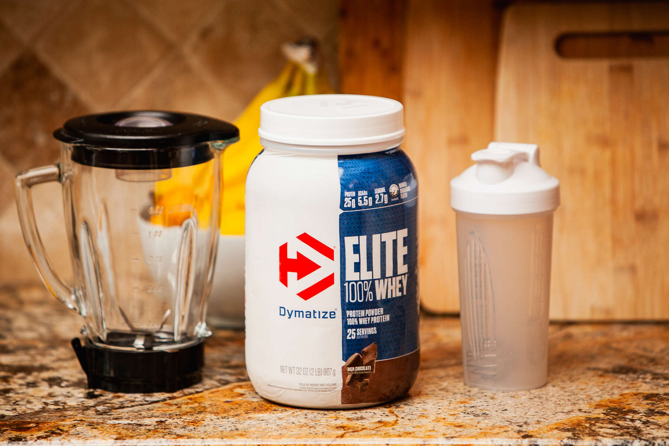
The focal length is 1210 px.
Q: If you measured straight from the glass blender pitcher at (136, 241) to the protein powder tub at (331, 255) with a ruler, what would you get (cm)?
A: 18.5 cm
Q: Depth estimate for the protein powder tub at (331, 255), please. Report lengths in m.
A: 0.948 m
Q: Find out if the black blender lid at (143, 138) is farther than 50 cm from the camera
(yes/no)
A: yes
